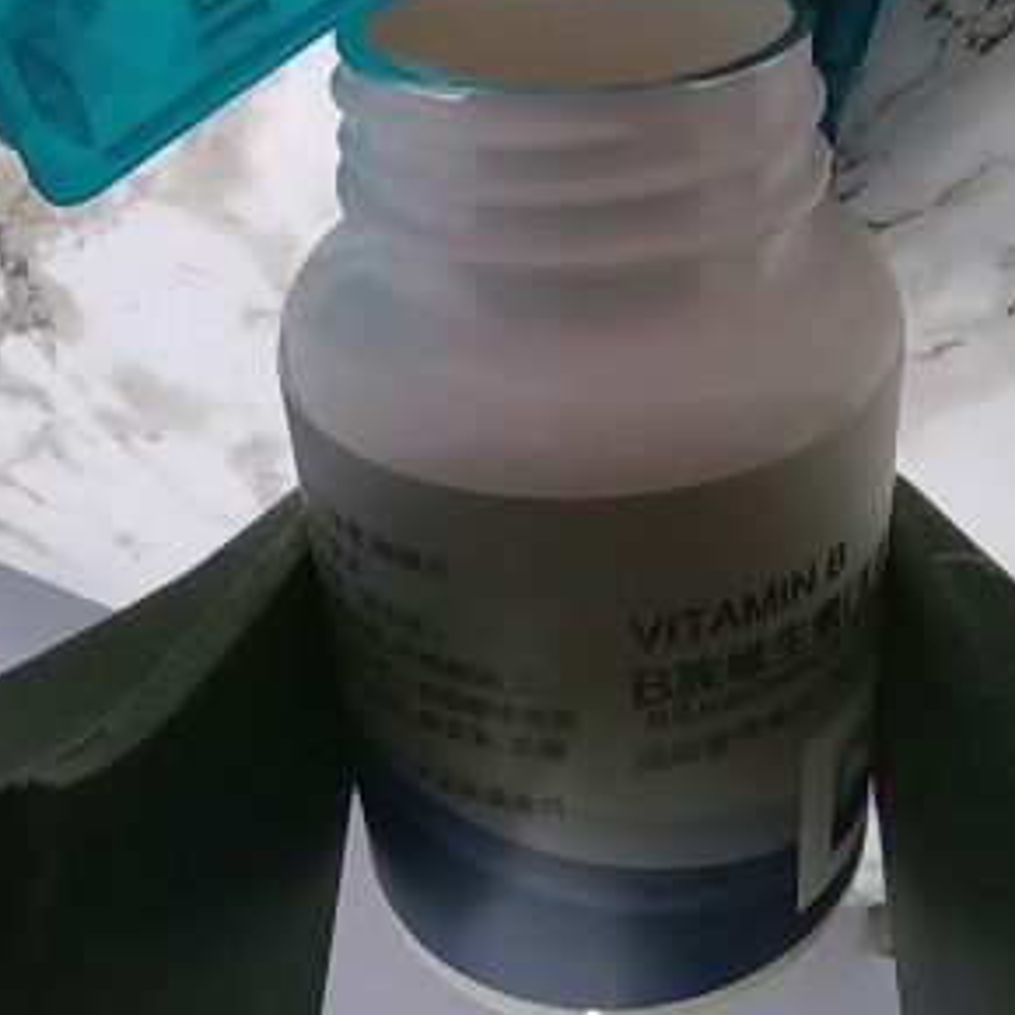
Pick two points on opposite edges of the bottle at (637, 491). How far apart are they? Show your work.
Actual size ≈ 4.6 cm
Opposite edges: (306, 491), (890, 491)
Apparent size = 890 − 306 = 584 px
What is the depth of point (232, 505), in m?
0.331
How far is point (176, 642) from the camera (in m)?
0.091
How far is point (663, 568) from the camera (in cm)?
9.7
